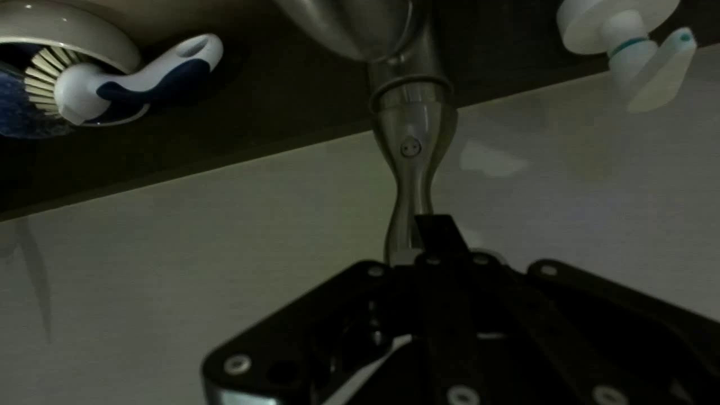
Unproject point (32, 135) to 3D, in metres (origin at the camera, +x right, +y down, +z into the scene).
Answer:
(-0.293, -0.060, 0.367)

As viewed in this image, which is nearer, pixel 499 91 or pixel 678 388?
pixel 678 388

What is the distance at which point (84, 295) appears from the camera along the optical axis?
418 millimetres

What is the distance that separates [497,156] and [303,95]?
0.581 ft

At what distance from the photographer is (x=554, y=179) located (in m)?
0.311

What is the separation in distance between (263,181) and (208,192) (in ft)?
0.199

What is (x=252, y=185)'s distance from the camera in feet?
1.276

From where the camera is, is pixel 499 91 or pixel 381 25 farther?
pixel 499 91

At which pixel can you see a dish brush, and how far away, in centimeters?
[163, 72], 33.6 centimeters

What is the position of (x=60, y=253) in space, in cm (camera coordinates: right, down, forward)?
(-32.3, 5.4, 44.1)

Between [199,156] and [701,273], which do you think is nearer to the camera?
[701,273]

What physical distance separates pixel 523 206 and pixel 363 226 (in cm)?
12.8

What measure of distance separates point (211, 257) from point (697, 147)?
1.303 feet

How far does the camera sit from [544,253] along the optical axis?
304mm

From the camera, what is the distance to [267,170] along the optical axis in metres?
0.388

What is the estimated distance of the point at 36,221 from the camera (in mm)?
462

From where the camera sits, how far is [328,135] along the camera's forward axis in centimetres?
36.9

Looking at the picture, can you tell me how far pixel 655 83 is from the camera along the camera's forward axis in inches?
7.87
